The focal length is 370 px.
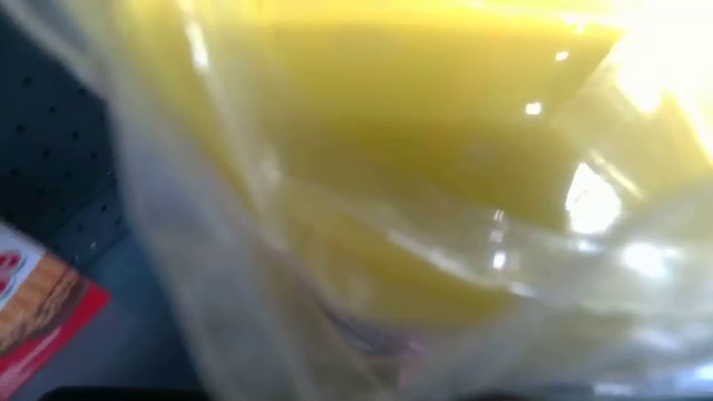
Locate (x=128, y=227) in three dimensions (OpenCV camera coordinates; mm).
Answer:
(-221, 21, 352)

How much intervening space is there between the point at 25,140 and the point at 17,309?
0.381 feet

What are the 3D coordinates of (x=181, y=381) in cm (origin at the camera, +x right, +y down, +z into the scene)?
(-13.8, 13.8, 28.4)

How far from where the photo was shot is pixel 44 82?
247 mm

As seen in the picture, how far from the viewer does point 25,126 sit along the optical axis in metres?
0.249

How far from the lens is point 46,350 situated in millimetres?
278

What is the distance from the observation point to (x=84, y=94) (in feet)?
0.883

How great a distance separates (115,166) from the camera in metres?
0.316

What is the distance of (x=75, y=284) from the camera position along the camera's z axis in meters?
0.276

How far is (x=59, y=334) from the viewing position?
0.281m

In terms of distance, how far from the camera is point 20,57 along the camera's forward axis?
0.232 meters

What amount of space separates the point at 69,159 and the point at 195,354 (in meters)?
0.184

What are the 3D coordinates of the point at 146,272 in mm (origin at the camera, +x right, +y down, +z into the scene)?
(-194, 62, 334)

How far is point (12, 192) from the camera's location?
0.258 metres
